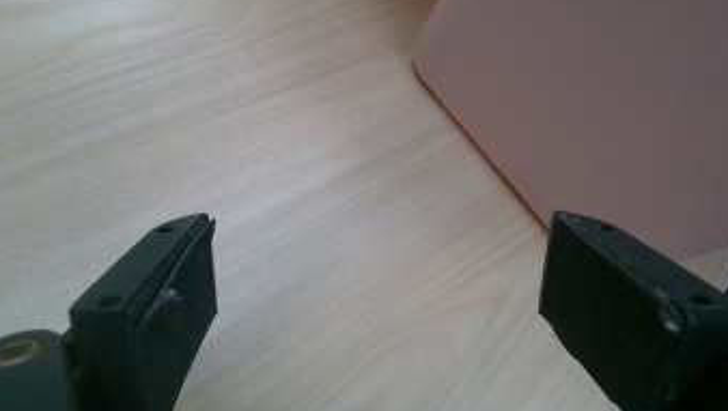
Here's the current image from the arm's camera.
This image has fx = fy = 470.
Looking at the box wall at (630, 82) and pixel (466, 153), the one further back is pixel (466, 153).
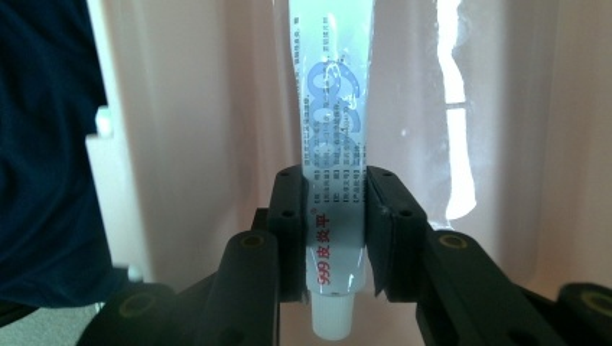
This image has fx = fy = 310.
Looking at pixel (592, 192) and the white ointment tube at (335, 144), the one further back is pixel (592, 192).
